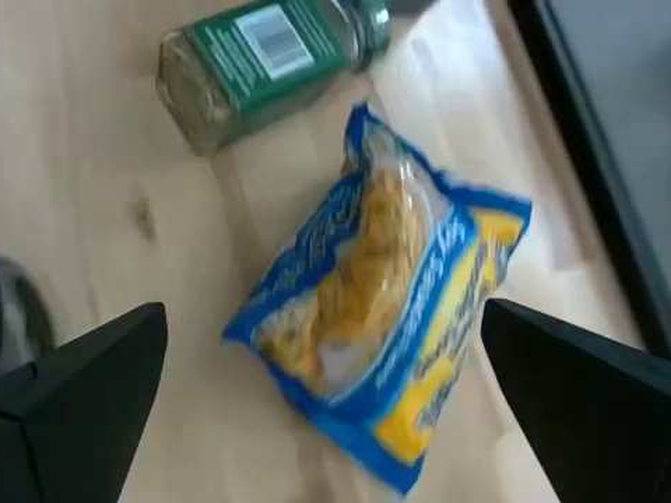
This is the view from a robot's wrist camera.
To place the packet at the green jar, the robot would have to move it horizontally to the left in the image.
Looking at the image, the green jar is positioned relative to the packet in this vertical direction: up.
